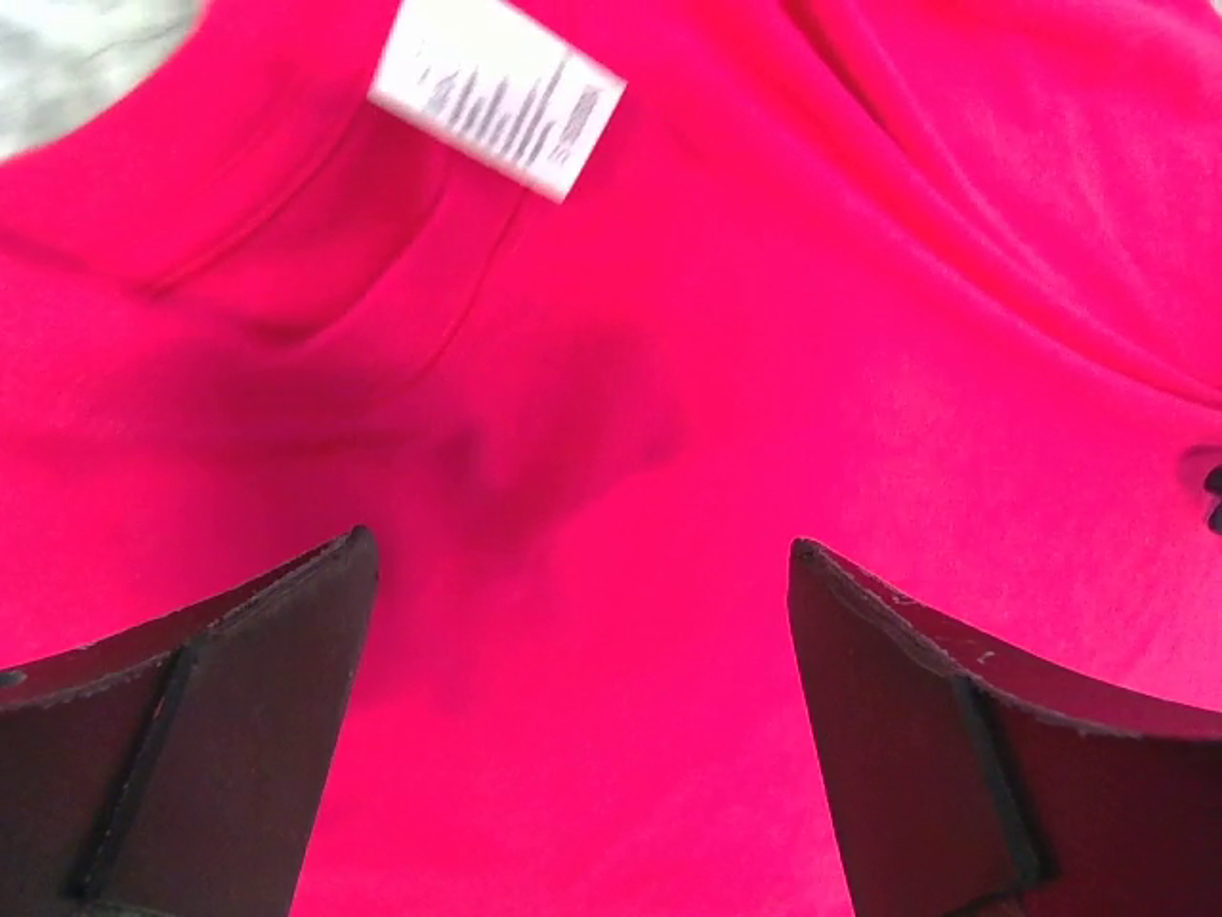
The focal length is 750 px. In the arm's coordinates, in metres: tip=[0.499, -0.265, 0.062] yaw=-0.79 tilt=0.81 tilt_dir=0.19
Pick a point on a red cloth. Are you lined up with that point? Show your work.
Red cloth: pixel (867, 287)
Where the gripper would land, going straight down: (497, 498)
Error right in the image ≈ 0.120 m
Error up in the image ≈ 0.053 m
Image right, in the arm's axes = (cos(yaw), sin(yaw)) = (cos(-0.79), sin(-0.79)) = (0.704, -0.710)
Image up, in the arm's axes = (-sin(yaw), cos(yaw)) = (0.710, 0.704)
Move = error right * image right + error up * image up = 0.120 * (0.704, -0.710) + 0.053 * (0.710, 0.704) = (0.122, -0.048) m
Goal = tip + move = (0.499, -0.265) + (0.122, -0.048) = (0.621, -0.313) m
Length of the move = sqrt(0.122^2 + (-0.048)^2) = 0.131 m
Lined up (within 0.02 m)? 0.131 >= 0.02, so no
